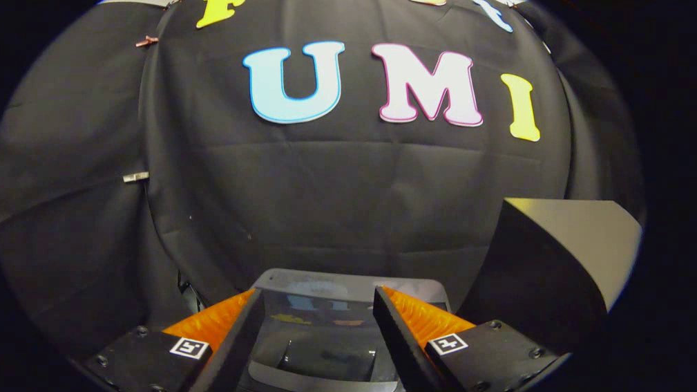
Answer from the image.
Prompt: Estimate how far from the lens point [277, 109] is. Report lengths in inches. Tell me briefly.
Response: Looks like 22.2 inches.

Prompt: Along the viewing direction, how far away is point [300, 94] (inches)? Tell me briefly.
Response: The depth is 21.9 inches.

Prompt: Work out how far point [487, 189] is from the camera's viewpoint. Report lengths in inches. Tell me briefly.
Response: Somewhere near 24.3 inches.

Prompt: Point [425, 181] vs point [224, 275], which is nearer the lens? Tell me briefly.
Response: Looks like point [425, 181].

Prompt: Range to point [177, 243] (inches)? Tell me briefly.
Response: 26.7 inches, roughly.

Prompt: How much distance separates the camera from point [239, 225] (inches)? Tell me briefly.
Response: Roughly 25.6 inches.

